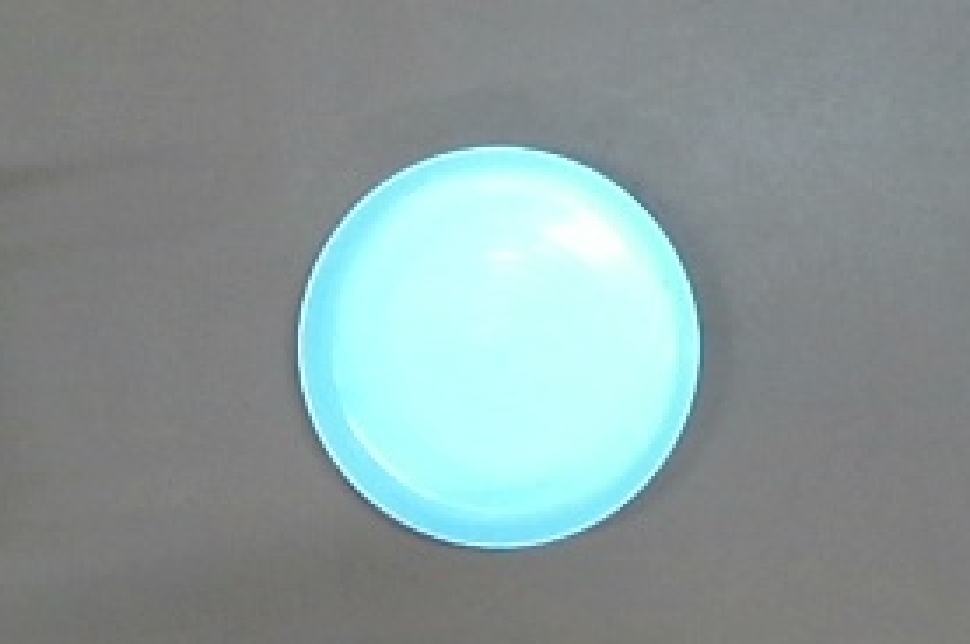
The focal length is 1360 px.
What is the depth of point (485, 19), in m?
0.622
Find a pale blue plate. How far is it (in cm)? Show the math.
Pixel: (499, 316)
Edge pixels: (299, 348), (698, 348)
Size in pixels = 698 - 299 = 399 px
True size ≈ 18.4 cm
Depth = focal length × true size / size in pixels = 1360 × 18.4 / 399 = 62.7 cm
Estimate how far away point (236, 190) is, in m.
0.628
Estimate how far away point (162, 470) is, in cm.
64.0
